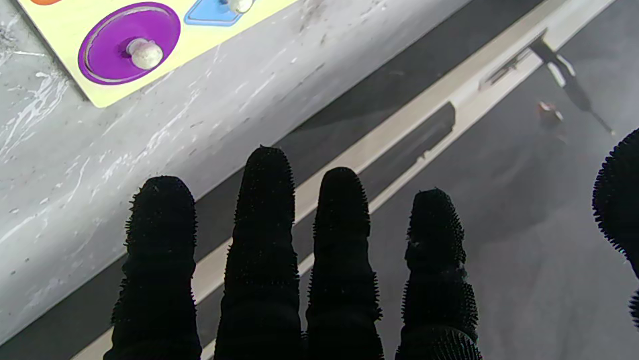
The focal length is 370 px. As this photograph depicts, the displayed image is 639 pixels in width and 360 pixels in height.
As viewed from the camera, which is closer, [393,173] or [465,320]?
[465,320]

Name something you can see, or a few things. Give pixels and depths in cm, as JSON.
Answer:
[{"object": "seated purple circle", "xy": [124, 39], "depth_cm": 16.4}]

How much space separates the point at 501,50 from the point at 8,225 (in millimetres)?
778

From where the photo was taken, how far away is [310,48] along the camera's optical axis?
13.31 inches

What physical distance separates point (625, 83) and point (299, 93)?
79.0 cm

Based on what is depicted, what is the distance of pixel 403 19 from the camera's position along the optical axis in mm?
485

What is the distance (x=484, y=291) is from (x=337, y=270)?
1.824 ft

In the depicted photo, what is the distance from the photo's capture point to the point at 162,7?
0.164m

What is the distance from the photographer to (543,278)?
0.609 m

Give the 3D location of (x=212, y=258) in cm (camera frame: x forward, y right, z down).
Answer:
(48.0, -13.6, 9.9)

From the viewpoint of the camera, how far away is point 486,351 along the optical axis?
559mm

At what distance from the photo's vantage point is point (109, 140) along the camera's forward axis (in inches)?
9.12

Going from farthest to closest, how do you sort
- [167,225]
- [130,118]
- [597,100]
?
1. [597,100]
2. [130,118]
3. [167,225]

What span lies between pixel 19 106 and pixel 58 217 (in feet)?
0.435

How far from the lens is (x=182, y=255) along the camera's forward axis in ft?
0.329

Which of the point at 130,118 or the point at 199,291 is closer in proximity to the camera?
the point at 130,118

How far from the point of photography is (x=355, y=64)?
0.496 meters

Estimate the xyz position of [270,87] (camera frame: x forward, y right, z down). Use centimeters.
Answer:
(35.1, -4.7, -8.9)
